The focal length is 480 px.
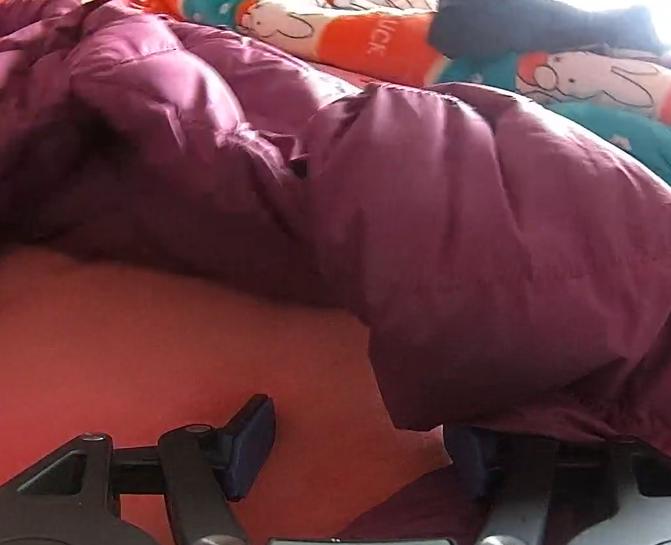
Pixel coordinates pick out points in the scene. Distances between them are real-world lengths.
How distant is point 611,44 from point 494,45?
180mm

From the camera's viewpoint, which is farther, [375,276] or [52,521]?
[375,276]

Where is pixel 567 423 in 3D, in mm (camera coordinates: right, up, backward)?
(49, -32, -91)

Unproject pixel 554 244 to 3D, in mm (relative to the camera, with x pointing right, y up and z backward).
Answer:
(43, 6, -89)

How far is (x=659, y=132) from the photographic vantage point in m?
0.495

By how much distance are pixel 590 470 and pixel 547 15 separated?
0.723 meters

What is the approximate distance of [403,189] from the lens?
98mm

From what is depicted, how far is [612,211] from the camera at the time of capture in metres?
0.087

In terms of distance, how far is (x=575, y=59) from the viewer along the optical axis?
0.580m

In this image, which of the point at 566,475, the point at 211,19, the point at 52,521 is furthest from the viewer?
the point at 211,19

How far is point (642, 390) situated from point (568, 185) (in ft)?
0.160

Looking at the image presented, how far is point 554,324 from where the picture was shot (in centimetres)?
8.6

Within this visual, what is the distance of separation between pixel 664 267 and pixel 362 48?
737 mm

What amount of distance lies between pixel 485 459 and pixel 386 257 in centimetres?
4.6

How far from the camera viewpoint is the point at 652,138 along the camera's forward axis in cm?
49.8

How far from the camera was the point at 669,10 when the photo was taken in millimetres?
1397

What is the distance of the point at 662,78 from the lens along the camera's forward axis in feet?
1.647

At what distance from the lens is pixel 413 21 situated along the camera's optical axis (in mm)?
696

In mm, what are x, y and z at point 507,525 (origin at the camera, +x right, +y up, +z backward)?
(25, -37, -61)

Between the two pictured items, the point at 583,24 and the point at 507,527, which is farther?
the point at 583,24

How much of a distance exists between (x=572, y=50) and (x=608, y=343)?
68.2 cm

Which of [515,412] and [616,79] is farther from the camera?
[616,79]

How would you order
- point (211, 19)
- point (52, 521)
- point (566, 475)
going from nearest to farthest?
point (52, 521) < point (566, 475) < point (211, 19)
